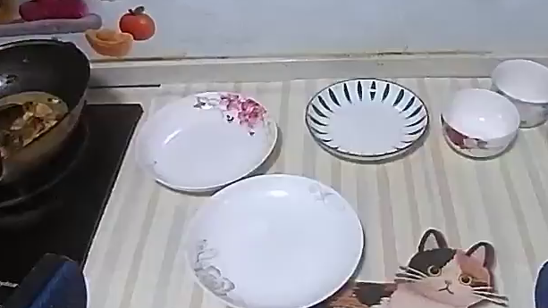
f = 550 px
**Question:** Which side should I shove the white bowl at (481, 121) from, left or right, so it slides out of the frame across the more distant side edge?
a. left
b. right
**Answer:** b

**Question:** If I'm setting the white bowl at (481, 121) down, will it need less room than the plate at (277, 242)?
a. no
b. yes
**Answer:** b

